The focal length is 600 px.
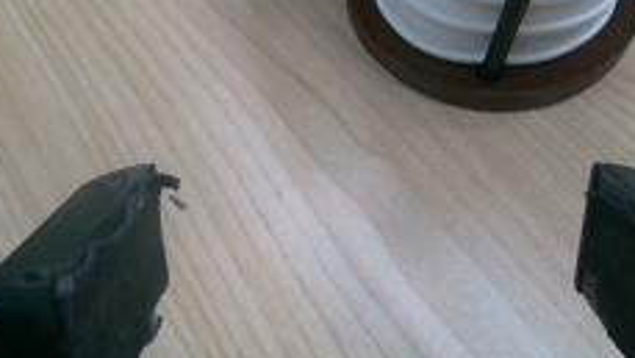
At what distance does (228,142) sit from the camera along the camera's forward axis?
20.7 centimetres

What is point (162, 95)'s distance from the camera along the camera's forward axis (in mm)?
218

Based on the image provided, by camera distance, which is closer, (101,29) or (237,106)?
(237,106)

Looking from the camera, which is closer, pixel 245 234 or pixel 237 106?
pixel 245 234

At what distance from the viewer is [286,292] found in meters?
0.182

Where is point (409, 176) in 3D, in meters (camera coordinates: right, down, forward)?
(0.030, -0.001, 0.196)

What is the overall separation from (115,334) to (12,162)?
15.6 centimetres

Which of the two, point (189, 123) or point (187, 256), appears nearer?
point (187, 256)

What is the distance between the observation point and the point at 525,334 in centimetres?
17.1

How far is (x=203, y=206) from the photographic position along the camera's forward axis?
0.197 m

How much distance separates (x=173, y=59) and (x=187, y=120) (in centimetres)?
2.8

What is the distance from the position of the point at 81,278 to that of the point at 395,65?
15.8 centimetres

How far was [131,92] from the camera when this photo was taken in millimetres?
219

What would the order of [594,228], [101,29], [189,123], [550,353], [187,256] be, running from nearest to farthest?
[594,228]
[550,353]
[187,256]
[189,123]
[101,29]

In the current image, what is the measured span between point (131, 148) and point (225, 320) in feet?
0.232

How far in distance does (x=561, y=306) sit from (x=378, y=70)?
10.0 cm

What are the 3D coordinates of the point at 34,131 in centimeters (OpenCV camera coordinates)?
(-10.1, -1.7, 21.5)

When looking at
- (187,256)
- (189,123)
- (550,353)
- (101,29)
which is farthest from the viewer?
(101,29)

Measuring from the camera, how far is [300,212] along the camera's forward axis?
0.634ft

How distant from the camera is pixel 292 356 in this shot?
0.173 m

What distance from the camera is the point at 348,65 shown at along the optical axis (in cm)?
21.8

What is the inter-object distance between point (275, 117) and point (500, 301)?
95 mm

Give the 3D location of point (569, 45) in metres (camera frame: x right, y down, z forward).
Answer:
(0.082, -0.043, 0.194)
